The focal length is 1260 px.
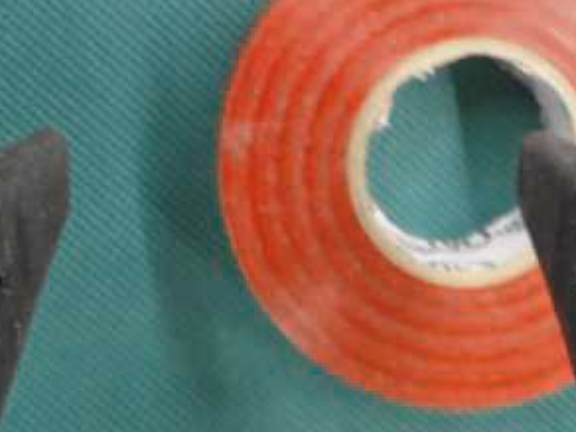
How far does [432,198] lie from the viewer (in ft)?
0.674

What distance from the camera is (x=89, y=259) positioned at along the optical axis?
203 millimetres

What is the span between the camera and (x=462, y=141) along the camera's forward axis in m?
0.204

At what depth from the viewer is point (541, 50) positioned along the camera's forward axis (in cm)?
18.4

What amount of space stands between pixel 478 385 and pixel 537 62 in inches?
1.94

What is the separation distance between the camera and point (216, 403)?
20.8cm

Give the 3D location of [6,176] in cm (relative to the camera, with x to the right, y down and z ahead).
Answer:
(-3.1, -0.4, 13.9)

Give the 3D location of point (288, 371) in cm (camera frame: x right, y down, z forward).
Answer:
(0.0, 2.5, 20.9)

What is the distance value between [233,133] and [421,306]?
0.125 feet

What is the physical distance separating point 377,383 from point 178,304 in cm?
3.6

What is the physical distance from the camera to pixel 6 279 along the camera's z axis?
14.3cm

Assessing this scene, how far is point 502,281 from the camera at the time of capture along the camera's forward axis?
18.9cm

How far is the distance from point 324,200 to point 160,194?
3.1 cm

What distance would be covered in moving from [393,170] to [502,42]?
0.101 feet

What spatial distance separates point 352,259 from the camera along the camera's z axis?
0.612ft

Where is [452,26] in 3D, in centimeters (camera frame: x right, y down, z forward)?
(2.4, -2.8, 18.3)

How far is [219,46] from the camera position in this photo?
0.651ft

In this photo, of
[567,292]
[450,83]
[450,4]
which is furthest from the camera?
[450,83]

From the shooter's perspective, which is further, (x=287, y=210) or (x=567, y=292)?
(x=287, y=210)

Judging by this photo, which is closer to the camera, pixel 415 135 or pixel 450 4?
pixel 450 4

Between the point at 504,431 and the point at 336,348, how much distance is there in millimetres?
41

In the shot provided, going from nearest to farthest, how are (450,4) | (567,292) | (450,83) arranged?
1. (567,292)
2. (450,4)
3. (450,83)
